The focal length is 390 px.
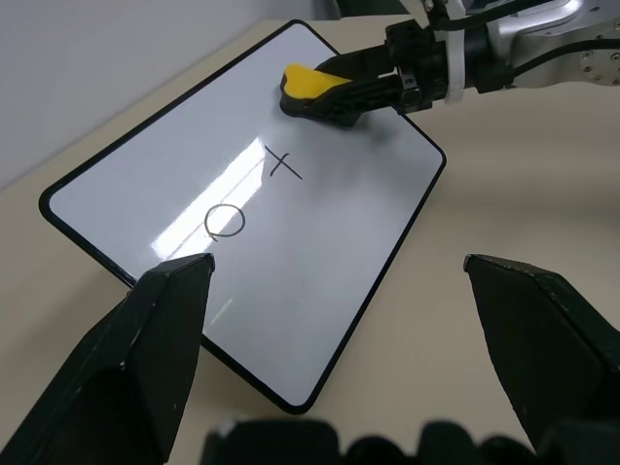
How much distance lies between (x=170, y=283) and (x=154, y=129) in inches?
8.05

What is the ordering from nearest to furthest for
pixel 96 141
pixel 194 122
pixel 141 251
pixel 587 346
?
pixel 587 346, pixel 141 251, pixel 194 122, pixel 96 141

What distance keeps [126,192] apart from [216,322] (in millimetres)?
95

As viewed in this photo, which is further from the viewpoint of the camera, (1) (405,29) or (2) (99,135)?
(2) (99,135)

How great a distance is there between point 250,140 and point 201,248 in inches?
3.55

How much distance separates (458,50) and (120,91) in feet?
1.601

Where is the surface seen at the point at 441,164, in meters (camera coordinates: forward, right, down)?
(0.368, 0.125, -0.064)

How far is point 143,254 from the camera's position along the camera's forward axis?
223 millimetres

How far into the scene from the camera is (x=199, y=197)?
249 mm

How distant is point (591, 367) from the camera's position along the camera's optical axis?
6.1cm

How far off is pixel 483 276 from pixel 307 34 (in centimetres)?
31.1

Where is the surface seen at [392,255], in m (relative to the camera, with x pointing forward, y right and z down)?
(0.303, 0.065, 0.018)

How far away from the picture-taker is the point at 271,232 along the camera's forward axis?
26.3 centimetres

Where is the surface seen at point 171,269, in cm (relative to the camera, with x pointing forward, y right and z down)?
(8.1, -2.9, 0.8)

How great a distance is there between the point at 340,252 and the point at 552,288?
0.693 ft

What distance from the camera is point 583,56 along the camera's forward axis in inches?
9.93

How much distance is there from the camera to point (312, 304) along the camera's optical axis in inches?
10.19

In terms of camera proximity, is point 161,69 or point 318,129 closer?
point 318,129

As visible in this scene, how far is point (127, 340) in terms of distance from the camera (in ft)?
0.200

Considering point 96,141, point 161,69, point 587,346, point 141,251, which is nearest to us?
point 587,346

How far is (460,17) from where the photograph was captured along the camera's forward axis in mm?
231

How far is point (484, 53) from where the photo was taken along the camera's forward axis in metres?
0.263
